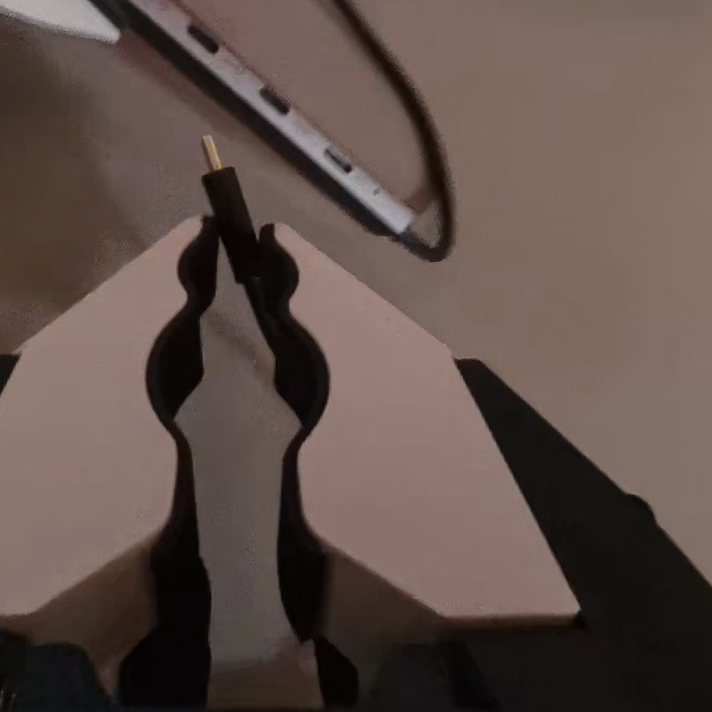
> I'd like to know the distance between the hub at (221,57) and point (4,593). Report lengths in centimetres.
12.5 cm.
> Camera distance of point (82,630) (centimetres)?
6.6 cm.
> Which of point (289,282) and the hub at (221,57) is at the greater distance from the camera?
The hub at (221,57).
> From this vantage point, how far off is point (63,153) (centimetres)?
19.1 cm.
